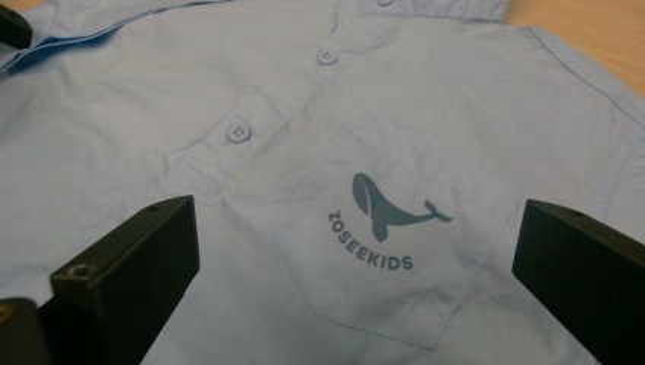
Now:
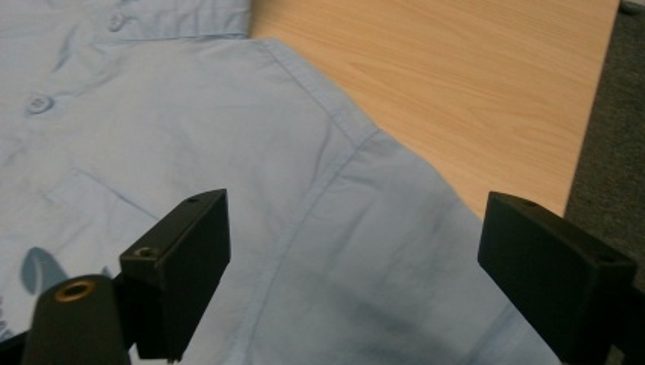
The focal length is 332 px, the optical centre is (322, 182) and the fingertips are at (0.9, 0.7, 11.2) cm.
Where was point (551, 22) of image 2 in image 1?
out of view
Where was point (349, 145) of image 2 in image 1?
[638, 128]
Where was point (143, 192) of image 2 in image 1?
[448, 142]
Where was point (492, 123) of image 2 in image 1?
out of view
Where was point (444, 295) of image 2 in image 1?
out of view
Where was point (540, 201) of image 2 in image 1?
out of view
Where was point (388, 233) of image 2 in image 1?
out of view
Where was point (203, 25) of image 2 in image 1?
[471, 8]
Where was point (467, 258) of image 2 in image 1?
out of view
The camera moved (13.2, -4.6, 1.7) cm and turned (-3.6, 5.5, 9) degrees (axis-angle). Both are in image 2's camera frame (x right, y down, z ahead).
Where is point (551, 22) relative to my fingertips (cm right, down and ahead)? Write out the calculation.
Match in image 1: out of view, so can't triangulate
Estimated depth ≈ 21.3 cm
Right of the camera ≈ 14.9 cm
Down from the camera ≈ -10.4 cm
Offset = (right, down, depth) - fingertips = (14.9, -10.4, 21.3) - (0.9, 0.7, 11.2) = (14.0, -11.1, 10.1) cm
Would closing now pinch that exact spot? no
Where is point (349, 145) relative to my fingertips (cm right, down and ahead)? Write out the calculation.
Match in image 1: (638, 128)
Lens distortion: small
Corrected for the turn = (638, 128) rotated by (3.6, -5.5, -9) degrees = (574, 68)
Parallax in x = 574 - 349 = 225 px
Pixels from centre = 574 - 322 = 252 px
Depth = (focal length · move right - pixels from centre · move ahead) / parallax = (332 · 13.2 - 252 · 1.7) / 225 = (4382.4 - 428.4) / 225 = 3954 / 225 = 17.6 cm
Right of the camera = (x - centre x) · depth / focal length = (349 - 322) · 17.6 / 332 = 1.4 cm
Down from the camera = (y - centre y) · depth / focal length = (145 - 182) · 17.6 / 332 = -2.0 cm
Offset = (right, down, depth) - fingertips = (1.4, -2.0, 17.6) - (0.9, 0.7, 11.2) = (0.5, -2.7, 6.4) cm
Would closing now pinch that exact spot? no
